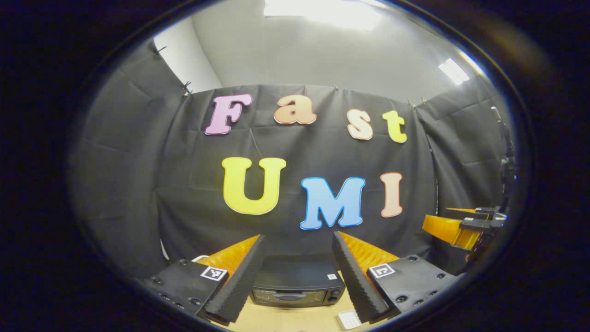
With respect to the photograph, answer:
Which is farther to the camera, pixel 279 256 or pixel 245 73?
pixel 245 73

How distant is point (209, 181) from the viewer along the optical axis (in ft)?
2.412

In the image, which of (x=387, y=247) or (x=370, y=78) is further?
(x=370, y=78)

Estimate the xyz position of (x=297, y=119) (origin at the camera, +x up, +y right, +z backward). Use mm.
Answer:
(331, 16, -843)

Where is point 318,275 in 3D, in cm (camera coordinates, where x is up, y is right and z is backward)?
(-47.1, 9.1, -42.4)

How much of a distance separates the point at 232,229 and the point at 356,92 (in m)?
1.327

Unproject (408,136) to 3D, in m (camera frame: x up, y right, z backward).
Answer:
(0.271, 0.857, -0.850)

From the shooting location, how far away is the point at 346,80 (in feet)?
6.131

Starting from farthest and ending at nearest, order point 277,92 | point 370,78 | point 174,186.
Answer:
point 370,78, point 277,92, point 174,186

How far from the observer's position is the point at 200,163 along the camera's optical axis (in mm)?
752

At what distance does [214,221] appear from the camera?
68.9 cm

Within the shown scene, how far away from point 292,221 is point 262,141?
52.9 centimetres

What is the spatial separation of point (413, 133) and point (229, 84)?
9.061 ft

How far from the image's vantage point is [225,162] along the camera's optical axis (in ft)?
2.526

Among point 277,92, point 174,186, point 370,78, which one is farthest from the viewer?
point 370,78

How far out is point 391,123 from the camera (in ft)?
2.809

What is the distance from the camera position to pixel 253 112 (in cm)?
85.4

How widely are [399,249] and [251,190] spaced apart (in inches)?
43.61

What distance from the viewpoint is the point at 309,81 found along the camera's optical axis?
199.3 centimetres

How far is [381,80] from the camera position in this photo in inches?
65.50

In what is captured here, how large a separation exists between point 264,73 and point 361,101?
178.9 cm

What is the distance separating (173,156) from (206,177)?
12.57 inches

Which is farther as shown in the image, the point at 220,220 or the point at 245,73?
the point at 245,73
